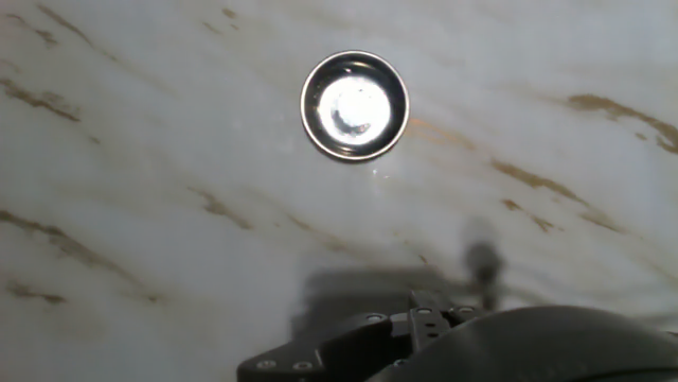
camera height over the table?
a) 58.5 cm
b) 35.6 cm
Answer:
b)
